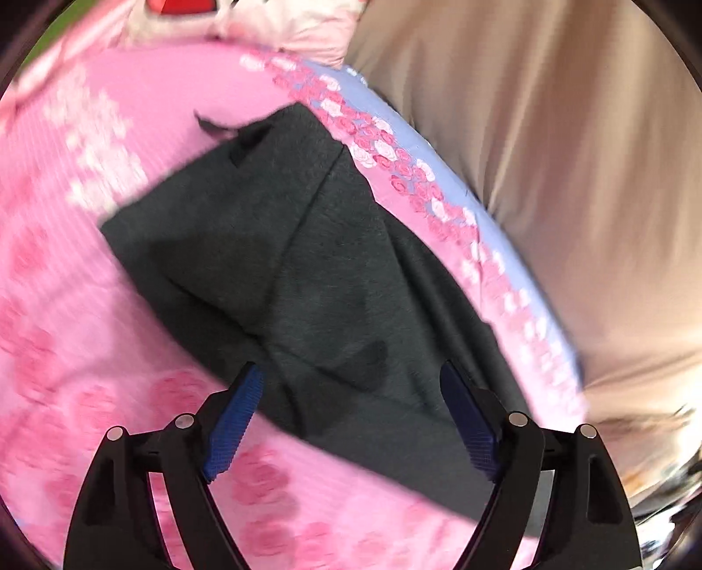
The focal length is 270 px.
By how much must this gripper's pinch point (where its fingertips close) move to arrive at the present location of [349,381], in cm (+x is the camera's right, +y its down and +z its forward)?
(-0.1, 2.4, 4.4)

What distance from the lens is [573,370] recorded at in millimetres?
566

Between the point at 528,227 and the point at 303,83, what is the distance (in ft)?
1.406

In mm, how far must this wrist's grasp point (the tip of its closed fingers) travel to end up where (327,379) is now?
44

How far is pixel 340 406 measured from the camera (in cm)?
16.4

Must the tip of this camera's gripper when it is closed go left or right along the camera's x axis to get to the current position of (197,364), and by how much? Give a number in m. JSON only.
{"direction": "left", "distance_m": 0.084}

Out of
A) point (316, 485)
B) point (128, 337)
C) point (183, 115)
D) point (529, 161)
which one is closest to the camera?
point (128, 337)

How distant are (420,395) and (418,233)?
176mm

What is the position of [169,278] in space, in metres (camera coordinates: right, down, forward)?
(-0.103, -0.008, 0.127)

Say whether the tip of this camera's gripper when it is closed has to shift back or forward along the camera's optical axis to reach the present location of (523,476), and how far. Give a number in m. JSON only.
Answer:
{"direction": "back", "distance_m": 0.085}

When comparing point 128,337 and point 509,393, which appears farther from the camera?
point 509,393

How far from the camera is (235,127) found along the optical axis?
19.0 centimetres

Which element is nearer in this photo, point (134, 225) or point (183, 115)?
point (134, 225)

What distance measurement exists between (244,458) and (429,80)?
50.3 cm

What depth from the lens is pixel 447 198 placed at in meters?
0.369

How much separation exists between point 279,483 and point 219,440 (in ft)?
0.303

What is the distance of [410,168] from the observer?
337 mm

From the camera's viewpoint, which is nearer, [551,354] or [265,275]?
[265,275]

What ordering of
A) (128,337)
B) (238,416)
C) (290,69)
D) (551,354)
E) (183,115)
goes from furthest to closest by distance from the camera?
(551,354) → (290,69) → (183,115) → (128,337) → (238,416)

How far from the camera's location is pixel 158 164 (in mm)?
140

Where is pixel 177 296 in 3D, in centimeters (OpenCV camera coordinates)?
(-9.8, 0.2, 12.9)

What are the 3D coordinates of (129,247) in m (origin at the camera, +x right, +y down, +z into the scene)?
(-0.128, -0.027, 0.114)

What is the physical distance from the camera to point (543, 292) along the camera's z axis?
0.471 meters

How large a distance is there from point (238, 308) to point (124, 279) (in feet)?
0.240

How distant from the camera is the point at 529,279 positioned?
1.562 feet

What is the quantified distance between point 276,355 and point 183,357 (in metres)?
0.055

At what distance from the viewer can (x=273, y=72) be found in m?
0.245
